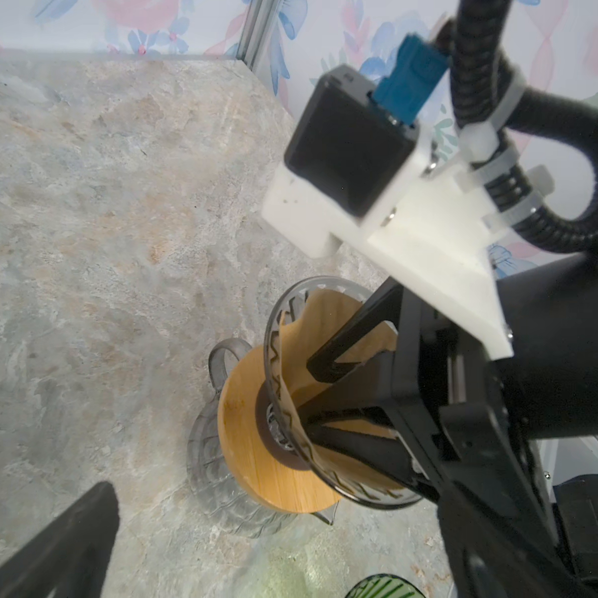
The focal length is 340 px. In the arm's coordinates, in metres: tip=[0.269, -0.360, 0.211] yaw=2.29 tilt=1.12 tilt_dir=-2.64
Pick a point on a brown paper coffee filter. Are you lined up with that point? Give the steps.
Brown paper coffee filter: pixel (321, 315)
Spot straight below the gripper: (168, 534)
Gap right in the image ≈ 0.045 m
Gap up in the image ≈ 0.094 m
Image right, in the arm's axes = (cos(yaw), sin(yaw)) = (cos(2.29), sin(2.29)) = (-0.659, 0.752)
Image up, in the arm's axes = (-sin(yaw), cos(yaw)) = (-0.752, -0.659)
Move = gap right · image right + gap up · image up = 0.045 · (-0.659, 0.752) + 0.094 · (-0.752, -0.659) = (-0.100, -0.028) m
Goal = tip + move = (0.269, -0.360) + (-0.100, -0.028) = (0.169, -0.388) m
Distance to move = √((-0.100)² + (-0.028)²) = 0.104 m
Lined up (within 0.02 m)? 0.104 ≥ 0.02, so no
